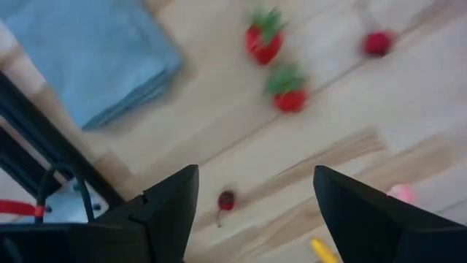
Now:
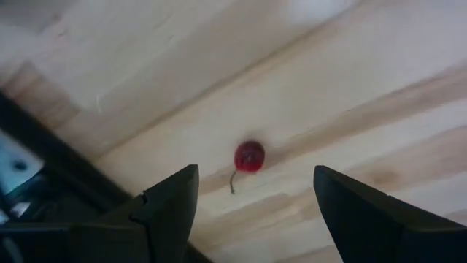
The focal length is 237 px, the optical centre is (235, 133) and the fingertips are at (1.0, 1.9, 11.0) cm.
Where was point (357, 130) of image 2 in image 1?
[290, 182]
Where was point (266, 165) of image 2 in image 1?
[238, 206]
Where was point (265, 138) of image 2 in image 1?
[236, 189]
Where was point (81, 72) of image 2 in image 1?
[136, 154]
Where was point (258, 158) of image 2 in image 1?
[231, 201]
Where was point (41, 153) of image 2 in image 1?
[108, 200]
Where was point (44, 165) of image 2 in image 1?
[109, 207]
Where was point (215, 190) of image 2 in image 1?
[207, 225]
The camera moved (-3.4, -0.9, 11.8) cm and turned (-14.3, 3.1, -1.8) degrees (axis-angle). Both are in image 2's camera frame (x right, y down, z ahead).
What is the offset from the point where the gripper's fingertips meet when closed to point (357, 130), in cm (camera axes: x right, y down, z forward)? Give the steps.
Same point in image 1: (290, 182)
Lens distortion: small
With the camera's turn undone = (290, 182) rotated by (14.3, -3.1, 1.8) degrees = (275, 123)
Parallax in x = 275 − 357 = -82 px
Pixels from centre = 275 − 235 = 40 px
Depth = (focal length × move right − pixels from centre × move ahead) ÷ parallax = (237 × (-3.4) − 40 × 11.8) ÷ (-82) = (-805.8 − 472) ÷ (-82) = -1277.8 ÷ (-82) = 15.6 cm
Right of the camera = (x − centre x) × depth ÷ focal length = (357 − 235) × 15.6 ÷ 237 = 8.0 cm
Down from the camera = (y − centre y) × depth ÷ focal length = (130 − 133) × 15.6 ÷ 237 = -0.2 cm
Offset = (right, down, depth) − fingertips = (8.0, -0.2, 15.6) − (1.0, 1.9, 11.0) = (7.0, -2.1, 4.6) cm
If I closed now, would that point be between the fingertips? no
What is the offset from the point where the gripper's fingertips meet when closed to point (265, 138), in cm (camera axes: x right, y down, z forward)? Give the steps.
Same point in image 1: (236, 189)
Lens distortion: small
With the camera's turn undone = (236, 189) rotated by (14.3, -3.1, 1.8) degrees = (222, 129)
Parallax in x = 222 − 265 = -43 px
Pixels from centre = 222 − 235 = -13 px
Depth = (focal length × move right − pixels from centre × move ahead) ÷ parallax = (237 × (-3.4) − (-13) × 11.8) ÷ (-43) = (-805.8 − (-153.4)) ÷ (-43) = -652.4 ÷ (-43) = 15.2 cm
Right of the camera = (x − centre x) × depth ÷ focal length = (265 − 235) × 15.2 ÷ 237 = 1.9 cm
Down from the camera = (y − centre y) × depth ÷ focal length = (138 − 133) × 15.2 ÷ 237 = 0.3 cm
Offset = (right, down, depth) − fingertips = (1.9, 0.3, 15.2) − (1.0, 1.9, 11.0) = (0.9, -1.6, 4.2) cm
If I closed now, would that point be between the fingertips? no
